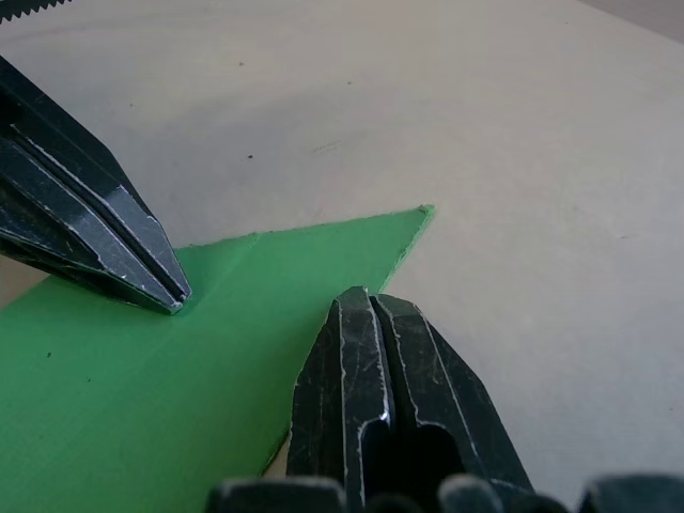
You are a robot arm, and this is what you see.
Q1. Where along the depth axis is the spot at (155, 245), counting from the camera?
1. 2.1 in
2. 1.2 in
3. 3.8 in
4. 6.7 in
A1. 3

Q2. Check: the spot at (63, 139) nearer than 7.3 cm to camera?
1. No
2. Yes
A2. 1

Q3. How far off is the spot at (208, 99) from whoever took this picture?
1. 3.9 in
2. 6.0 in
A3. 2

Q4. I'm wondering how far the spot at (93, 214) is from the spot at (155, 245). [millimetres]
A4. 15 mm

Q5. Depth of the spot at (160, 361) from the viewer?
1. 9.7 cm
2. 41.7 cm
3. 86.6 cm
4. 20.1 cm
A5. 1

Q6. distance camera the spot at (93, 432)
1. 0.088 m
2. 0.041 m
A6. 1

